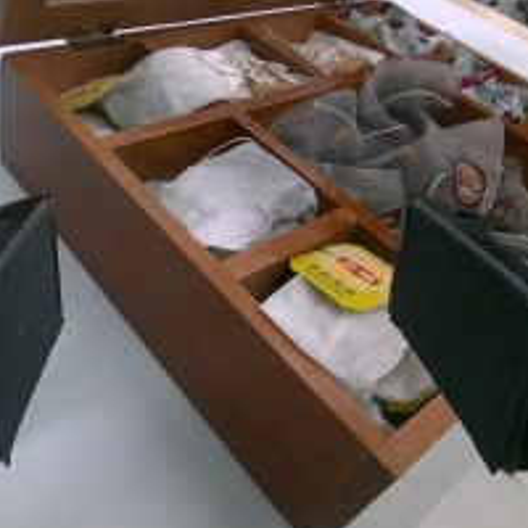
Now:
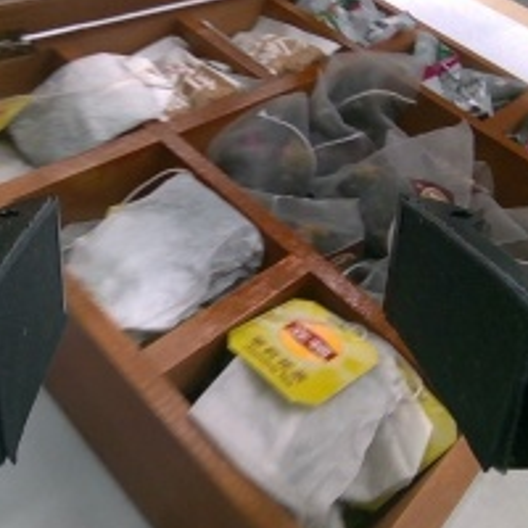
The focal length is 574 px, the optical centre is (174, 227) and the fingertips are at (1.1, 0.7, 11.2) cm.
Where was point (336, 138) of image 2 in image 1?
[382, 129]
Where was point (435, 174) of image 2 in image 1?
[469, 158]
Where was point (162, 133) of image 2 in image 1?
[232, 110]
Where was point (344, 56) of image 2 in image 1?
[389, 61]
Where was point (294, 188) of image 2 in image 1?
[344, 162]
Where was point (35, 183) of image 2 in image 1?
[129, 138]
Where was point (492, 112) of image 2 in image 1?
[524, 117]
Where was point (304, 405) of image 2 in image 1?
[354, 310]
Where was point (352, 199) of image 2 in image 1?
[396, 170]
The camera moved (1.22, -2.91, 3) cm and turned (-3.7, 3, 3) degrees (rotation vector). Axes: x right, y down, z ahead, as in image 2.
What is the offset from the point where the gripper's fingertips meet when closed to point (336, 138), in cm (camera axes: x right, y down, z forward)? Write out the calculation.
Same point in image 1: (382, 129)
Lens distortion: small
Corrected for the turn = (382, 129) rotated by (3.7, -3, -3) degrees = (345, 82)
Disparity in y = 82 - 138 = -56 px
Pixels from centre = 82 - 227 = -145 px
Depth = (focal length * move down - pixels from centre * move ahead) / disparity = (574 * (-2.91) - (-145) * 3) / (-56) = (-1670.34 - (-435)) / (-56) = -1235.34 / (-56) = 22.1 cm
Right of the camera = (x - centre x) * depth / focal length = (336 - 174) * 22.1 / 574 = 6.2 cm
Down from the camera = (y - centre y) * depth / focal length = (138 - 227) * 22.1 / 574 = -3.4 cm
Offset = (right, down, depth) - fingertips = (6.2, -3.4, 22.1) - (1.1, 0.7, 11.2) = (5.1, -4.1, 10.9) cm
Between the fingers? no
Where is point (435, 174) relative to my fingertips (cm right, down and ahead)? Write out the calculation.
Same point in image 1: (469, 158)
Lens distortion: small
Corrected for the turn = (469, 158) rotated by (3.7, -3, -3) degrees = (430, 108)
Disparity in y = 108 - 174 = -66 px
Pixels from centre = 108 - 227 = -119 px
Depth = (focal length * move down - pixels from centre * move ahead) / disparity = (574 * (-2.91) - (-119) * 3) / (-66) = (-1670.34 - (-357)) / (-66) = -1313.34 / (-66) = 19.9 cm
Right of the camera = (x - centre x) * depth / focal length = (435 - 174) * 19.9 / 574 = 9.0 cm
Down from the camera = (y - centre y) * depth / focal length = (174 - 227) * 19.9 / 574 = -1.8 cm
Offset = (right, down, depth) - fingertips = (9.0, -1.8, 19.9) - (1.1, 0.7, 11.2) = (7.9, -2.5, 8.7) cm
Between the fingers? no
